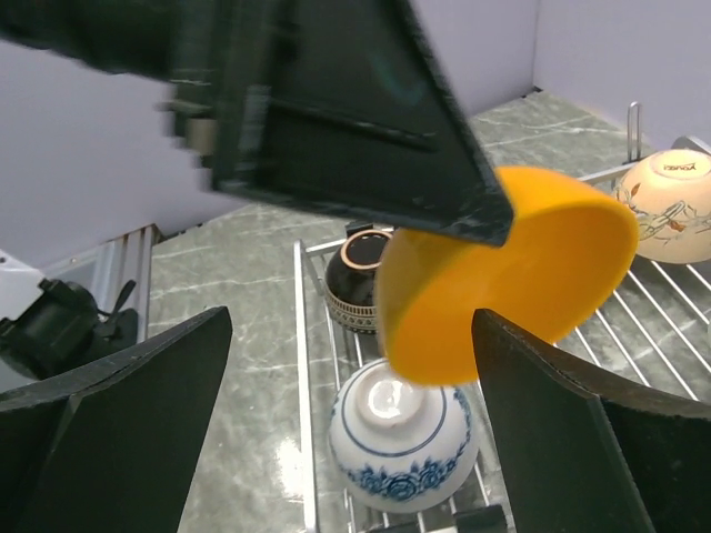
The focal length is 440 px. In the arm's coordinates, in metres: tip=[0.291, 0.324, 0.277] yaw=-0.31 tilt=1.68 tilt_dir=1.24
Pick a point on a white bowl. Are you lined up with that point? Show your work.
White bowl: pixel (403, 439)
Where the gripper would land if lowered vertically: (348, 318)
Error right in the image ≈ -0.008 m, after correcting for the viewing angle (in raw pixels, the point is right of the landing spot)
Error up in the image ≈ 0.034 m, after correcting for the viewing angle (in raw pixels, the point is below the landing spot)
Image right, in the arm's axes = (cos(yaw), sin(yaw)) = (cos(-0.31), sin(-0.31)) = (0.952, -0.305)
Image up, in the arm's axes = (-sin(yaw), cos(yaw)) = (0.305, 0.952)
Move = error right × image right + error up × image up = -0.008 × (0.952, -0.305) + 0.034 × (0.305, 0.952) = (0.003, 0.035) m
New position = tip + move = (0.291, 0.324) + (0.003, 0.035) = (0.294, 0.359) m
Distance to move = √(0.003² + 0.035²) = 0.035 m
Lined up (within 0.02 m)? 0.035 ≥ 0.02, so no
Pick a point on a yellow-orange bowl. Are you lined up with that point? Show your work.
Yellow-orange bowl: pixel (567, 254)
Where the gripper would land if lowered vertically: (348, 318)
Error right in the image ≈ 0.087 m
Error up in the image ≈ 0.041 m
Image right, in the arm's axes = (cos(yaw), sin(yaw)) = (cos(-0.31), sin(-0.31)) = (0.952, -0.305)
Image up, in the arm's axes = (-sin(yaw), cos(yaw)) = (0.305, 0.952)
Move = error right × image right + error up × image up = 0.087 × (0.952, -0.305) + 0.041 × (0.305, 0.952) = (0.095, 0.012) m
New position = tip + move = (0.291, 0.324) + (0.095, 0.012) = (0.386, 0.336) m
Distance to move = √(0.095² + 0.012²) = 0.096 m
Lined up (within 0.02 m)? 0.096 ≥ 0.02, so no
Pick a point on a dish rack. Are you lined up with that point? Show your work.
Dish rack: pixel (648, 335)
Where the gripper would land if lowered vertically: (348, 318)
Error right in the image ≈ 0.210 m
Error up in the image ≈ 0.148 m, after correcting for the viewing angle (in raw pixels, the point is below the landing spot)
Image right, in the arm's axes = (cos(yaw), sin(yaw)) = (cos(-0.31), sin(-0.31)) = (0.952, -0.305)
Image up, in the arm's axes = (-sin(yaw), cos(yaw)) = (0.305, 0.952)
Move = error right × image right + error up × image up = 0.210 × (0.952, -0.305) + 0.148 × (0.305, 0.952) = (0.245, 0.077) m
New position = tip + move = (0.291, 0.324) + (0.245, 0.077) = (0.536, 0.401) m
Distance to move = √(0.245² + 0.077²) = 0.257 m
Lined up (within 0.02 m)? 0.257 ≥ 0.02, so no
